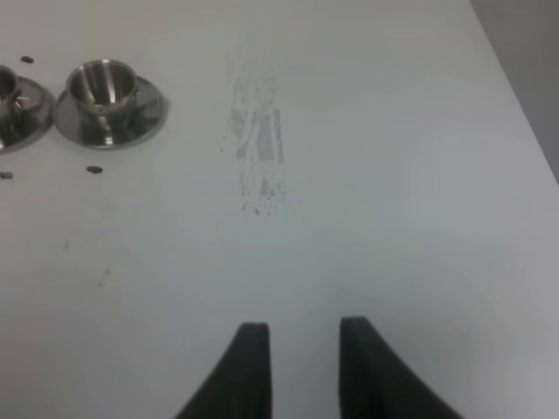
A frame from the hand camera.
Operator: What's the camera's distance to the surface at (144, 277) (mm)?
Robot: 387
Operator: What's the range from the camera to the surface at (197, 70) (mm)?
Robot: 526
Operator: Is the surface at (160, 94) farther from the camera than the surface at (51, 332), or is it the other way around?
Robot: surface at (160, 94)
Operator: Tell me the distance from the viewpoint to the surface at (284, 81). In mm, please.
Robot: 524
Operator: I'd like the distance from the camera to the surface at (53, 73). In mm, please.
Robot: 508
Operator: distance camera the surface at (271, 23)
In mm, please.
Robot: 579
